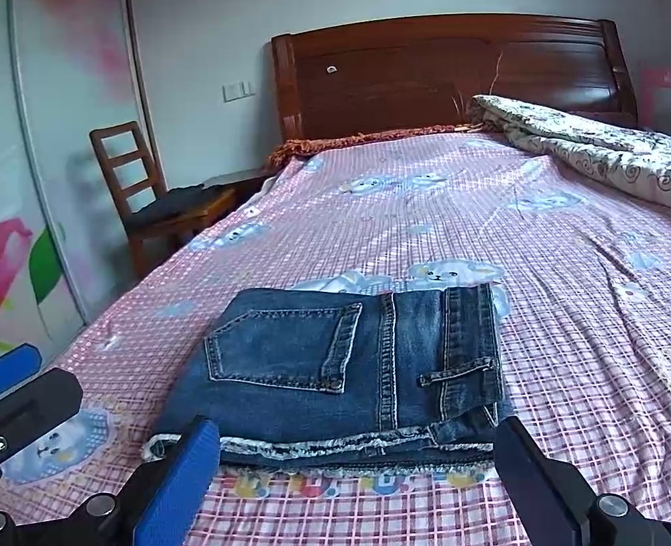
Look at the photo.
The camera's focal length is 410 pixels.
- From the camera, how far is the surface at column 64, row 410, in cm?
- 11.8 cm.
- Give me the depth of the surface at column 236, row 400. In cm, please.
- 28.7 cm.
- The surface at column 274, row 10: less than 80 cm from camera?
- No.
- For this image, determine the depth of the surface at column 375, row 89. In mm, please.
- 1784 mm.
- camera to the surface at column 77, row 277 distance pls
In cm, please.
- 145.8 cm.
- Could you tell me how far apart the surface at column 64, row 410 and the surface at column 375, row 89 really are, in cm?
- 191.2 cm.
